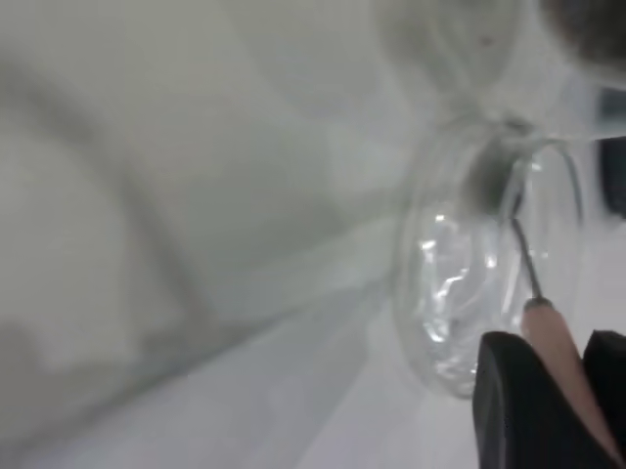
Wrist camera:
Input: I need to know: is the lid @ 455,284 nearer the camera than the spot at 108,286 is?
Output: no
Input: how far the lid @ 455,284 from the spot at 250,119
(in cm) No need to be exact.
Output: The distance is about 10 centimetres.
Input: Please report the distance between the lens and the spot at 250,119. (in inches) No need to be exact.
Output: 5 inches.
